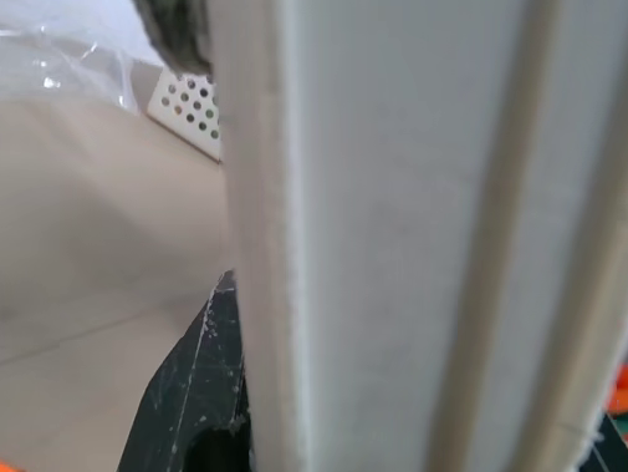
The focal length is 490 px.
- the spot at (88,314) vs the spot at (207,330), which is further away
A. the spot at (88,314) B. the spot at (207,330)
- A.
- Checking: how far is the spot at (210,391) from my camera right now?
A. 6 cm B. 1 cm C. 2 cm D. 3 cm
- A.
- How far is the spot at (207,330) away from the spot at (243,371) (centimetres)? No need to be exact.
- 1 cm
- How far is the spot at (245,431) from where the picture was taken?
A. 12 cm B. 6 cm C. 3 cm D. 24 cm
- B.
- The spot at (575,133) is how far from the camera?
A. 5 cm B. 12 cm
- A.
- Kindly provide the distance between the spot at (88,314) and the spot at (210,391).
A. 13 cm B. 52 cm C. 105 cm D. 25 cm
- D.
- Estimate the distance from the camera to the spot at (243,371).
A. 6 cm B. 4 cm
- A.
- The spot at (187,395) is less than 3 cm from camera, true?
A. No B. Yes
- A.
